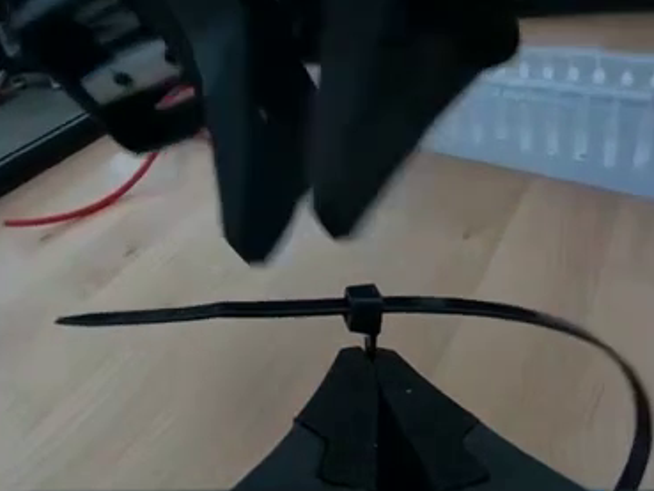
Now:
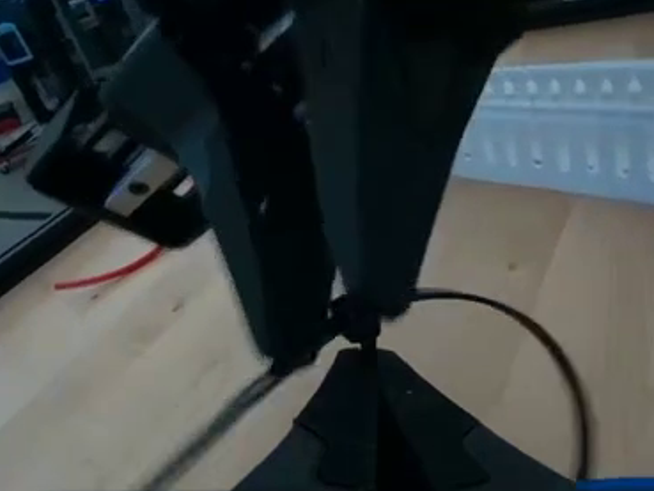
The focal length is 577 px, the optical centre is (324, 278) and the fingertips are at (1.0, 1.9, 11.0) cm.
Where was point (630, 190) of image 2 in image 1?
[584, 174]
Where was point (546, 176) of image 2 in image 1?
[508, 154]
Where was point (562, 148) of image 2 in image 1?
[526, 129]
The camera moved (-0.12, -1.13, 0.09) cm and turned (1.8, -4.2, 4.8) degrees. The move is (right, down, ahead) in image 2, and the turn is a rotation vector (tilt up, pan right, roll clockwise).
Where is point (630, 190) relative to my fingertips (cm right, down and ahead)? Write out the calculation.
Same point in image 1: (584, 174)
Lens distortion: small
Corrected for the turn = (584, 174) rotated by (-1.8, 4.2, -4.8) degrees = (626, 165)
Parallax in y = 165 - 190 = -25 px
Pixels from centre = 165 - 278 = -113 px
Depth = (focal length * move down - pixels from centre * move ahead) / parallax = (577 * (-1.13) - (-113) * 0.09) / (-25) = (-652.01 - (-10.17)) / (-25) = -641.84 / (-25) = 25.7 cm
Right of the camera = (x - centre x) * depth / focal length = (630 - 324) * 25.7 / 577 = 13.6 cm
Down from the camera = (y - centre y) * depth / focal length = (190 - 278) * 25.7 / 577 = -3.9 cm
From the fingertips = (right, down, depth) - fingertips = (13.6, -3.9, 25.7) - (1.0, 1.9, 11.0) = (12.6, -5.8, 14.7) cm
Between the fingers? no
